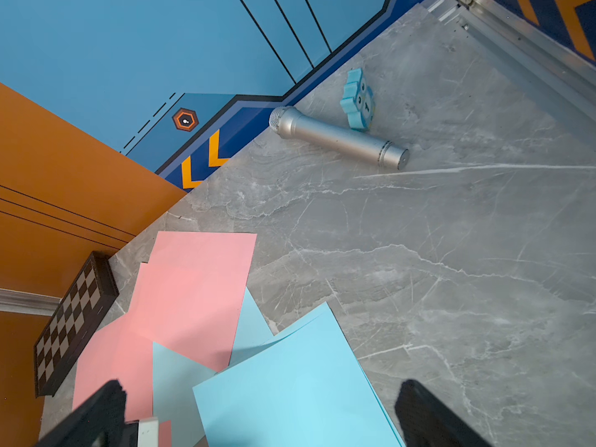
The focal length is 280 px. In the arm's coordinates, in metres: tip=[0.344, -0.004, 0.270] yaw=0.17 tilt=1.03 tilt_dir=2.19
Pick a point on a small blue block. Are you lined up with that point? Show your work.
Small blue block: pixel (357, 102)
Spot straight below the gripper: (410, 379)
Offset right in the picture: about 0.006 m (as if seen from straight overhead; perspective puts the point's pixel left of the landing spot)
Offset up in the picture: about 0.303 m
Picture right, in the arm's axes = (cos(yaw), sin(yaw)) = (cos(0.17), sin(0.17)) = (0.986, 0.169)
Picture up, in the arm's axes = (-sin(yaw), cos(yaw)) = (-0.169, 0.986)
Move = offset right * picture right + offset up * picture up = 0.006 * (0.986, 0.169) + 0.303 * (-0.169, 0.986) = (-0.045, 0.300) m
Goal = tip + move = (0.344, -0.004) + (-0.045, 0.300) = (0.299, 0.296) m
Length of the move = sqrt((-0.045)^2 + 0.300^2) = 0.303 m
Lined up (within 0.02 m)? 0.303 >= 0.02, so no
